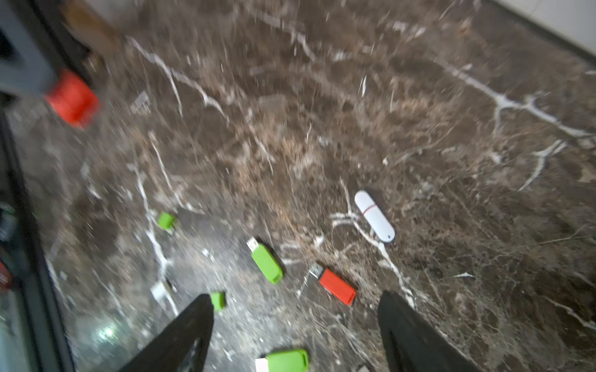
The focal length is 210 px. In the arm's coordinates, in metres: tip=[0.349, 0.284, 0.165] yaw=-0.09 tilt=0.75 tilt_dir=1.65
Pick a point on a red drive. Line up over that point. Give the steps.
Red drive: pixel (332, 282)
Spot straight below the gripper: (319, 270)
Error right in the picture ≈ 0.013 m
Error up in the picture ≈ -0.010 m
Picture right, in the arm's axes = (cos(yaw), sin(yaw)) = (cos(-0.09), sin(-0.09)) = (0.996, -0.090)
Picture up, in the arm's axes = (-sin(yaw), cos(yaw)) = (0.090, 0.996)
Move = error right × picture right + error up × picture up = 0.013 × (0.996, -0.090) + (-0.010) × (0.090, 0.996) = (0.012, -0.011) m
Target = tip + move = (0.349, 0.284) + (0.012, -0.011) = (0.361, 0.273) m
Length of the move = √(0.012² + (-0.011)²) = 0.016 m
Lined up to begin with (within 0.02 m)? 0.016 < 0.02, so yes
